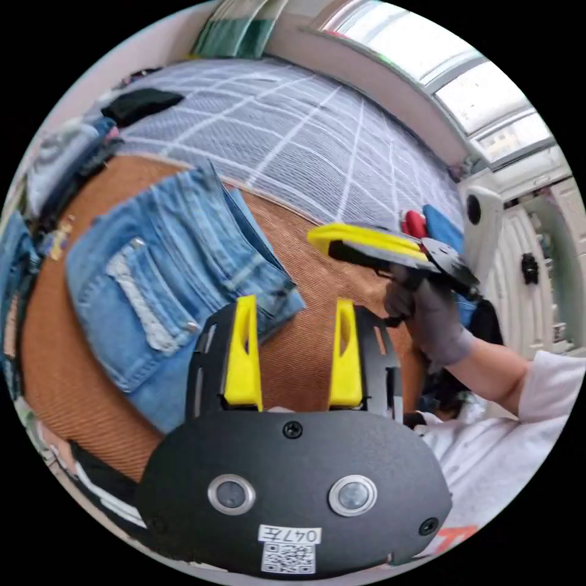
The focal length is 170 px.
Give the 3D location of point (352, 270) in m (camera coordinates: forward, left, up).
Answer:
(0.543, -0.189, 0.095)

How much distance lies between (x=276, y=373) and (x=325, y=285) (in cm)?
27.3

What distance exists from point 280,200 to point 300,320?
1.165ft

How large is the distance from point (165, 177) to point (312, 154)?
1.824ft

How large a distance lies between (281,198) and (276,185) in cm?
5.1

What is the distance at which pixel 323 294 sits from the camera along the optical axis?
1.583 feet

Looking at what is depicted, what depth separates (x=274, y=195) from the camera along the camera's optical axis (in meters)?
0.456

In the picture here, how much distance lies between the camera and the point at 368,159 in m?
0.739

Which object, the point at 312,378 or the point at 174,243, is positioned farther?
the point at 312,378

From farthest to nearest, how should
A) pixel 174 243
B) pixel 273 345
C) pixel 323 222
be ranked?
pixel 323 222 > pixel 273 345 > pixel 174 243

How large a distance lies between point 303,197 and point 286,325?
0.406 m

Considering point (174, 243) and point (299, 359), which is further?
point (299, 359)

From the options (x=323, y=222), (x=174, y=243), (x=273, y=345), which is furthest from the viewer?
(x=323, y=222)

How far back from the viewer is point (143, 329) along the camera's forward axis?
263 millimetres

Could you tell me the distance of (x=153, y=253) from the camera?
284 mm

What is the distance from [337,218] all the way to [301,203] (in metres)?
0.146

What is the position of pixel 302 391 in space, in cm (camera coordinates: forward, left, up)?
(42.0, -1.9, -24.6)

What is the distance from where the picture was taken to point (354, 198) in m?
0.614

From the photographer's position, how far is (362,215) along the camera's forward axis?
0.616 m

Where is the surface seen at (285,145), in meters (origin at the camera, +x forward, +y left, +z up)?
(0.505, 0.037, 0.598)

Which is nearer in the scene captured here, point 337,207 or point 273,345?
point 273,345

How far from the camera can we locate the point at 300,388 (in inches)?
16.51

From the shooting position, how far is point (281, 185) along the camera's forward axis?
1.548 feet
